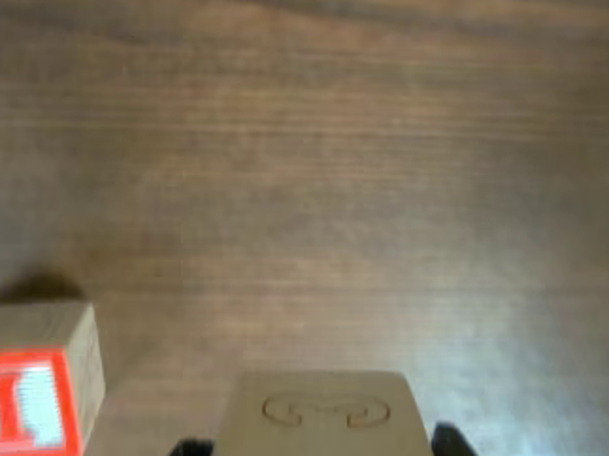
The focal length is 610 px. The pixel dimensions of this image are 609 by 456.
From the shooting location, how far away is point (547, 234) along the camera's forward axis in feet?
0.568

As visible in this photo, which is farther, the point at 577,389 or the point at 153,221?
the point at 577,389

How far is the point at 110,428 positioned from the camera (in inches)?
6.81

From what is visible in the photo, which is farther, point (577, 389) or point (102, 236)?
point (577, 389)

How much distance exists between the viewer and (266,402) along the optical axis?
9.2 centimetres

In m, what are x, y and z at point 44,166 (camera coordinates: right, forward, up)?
(-0.065, 0.153, 0.015)

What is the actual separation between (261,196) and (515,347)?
8.9 cm

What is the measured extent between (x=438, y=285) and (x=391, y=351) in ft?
0.077

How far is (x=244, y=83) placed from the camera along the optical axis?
0.503 feet

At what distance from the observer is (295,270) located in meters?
0.167

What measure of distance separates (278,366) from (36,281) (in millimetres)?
69

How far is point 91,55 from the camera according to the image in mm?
148

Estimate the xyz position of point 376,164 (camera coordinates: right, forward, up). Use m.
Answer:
(0.019, 0.162, 0.016)

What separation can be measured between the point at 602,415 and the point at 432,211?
0.091 metres

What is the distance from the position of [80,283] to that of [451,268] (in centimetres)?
10.1

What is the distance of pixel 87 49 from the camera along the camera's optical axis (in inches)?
5.79

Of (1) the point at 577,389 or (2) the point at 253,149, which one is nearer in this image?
(2) the point at 253,149

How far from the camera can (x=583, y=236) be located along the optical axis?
175 mm

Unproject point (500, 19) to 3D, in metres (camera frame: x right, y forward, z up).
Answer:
(0.049, 0.157, 0.052)

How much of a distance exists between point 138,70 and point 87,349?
70mm

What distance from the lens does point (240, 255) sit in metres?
0.164
